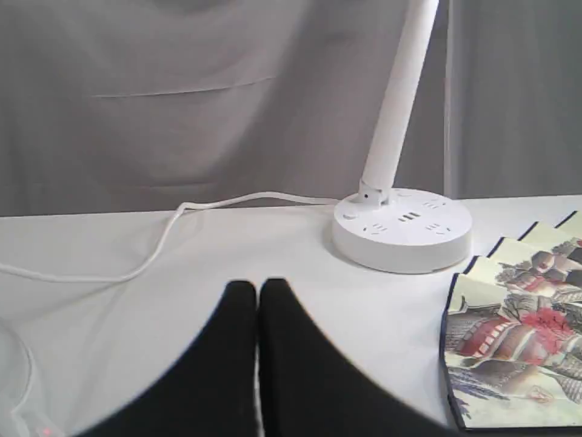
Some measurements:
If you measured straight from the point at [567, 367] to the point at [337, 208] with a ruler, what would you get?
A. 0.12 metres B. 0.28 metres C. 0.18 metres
B
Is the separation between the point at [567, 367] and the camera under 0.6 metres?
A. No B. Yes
B
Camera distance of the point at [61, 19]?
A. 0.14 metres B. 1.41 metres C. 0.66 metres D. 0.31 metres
B
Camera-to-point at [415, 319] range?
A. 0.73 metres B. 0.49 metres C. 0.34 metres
B
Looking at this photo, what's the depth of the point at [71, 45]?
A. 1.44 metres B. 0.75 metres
A
